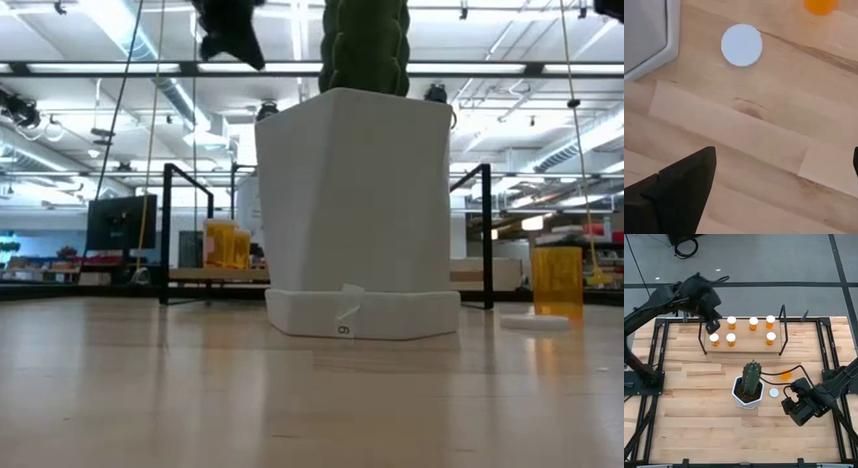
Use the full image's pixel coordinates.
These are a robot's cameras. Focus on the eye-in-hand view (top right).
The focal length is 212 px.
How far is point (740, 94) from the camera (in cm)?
24.1
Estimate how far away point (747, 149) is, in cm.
24.7
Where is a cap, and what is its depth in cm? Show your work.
Position in the image: (741, 44)
Edge pixels: (741, 23), (741, 66)
Apparent span = 66 − 23 = 43 px
True span ≈ 4.6 cm
Depth = focal length × true span ÷ apparent span = 212 × 4.6 ÷ 43 = 22.7 cm
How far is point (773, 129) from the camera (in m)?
0.242
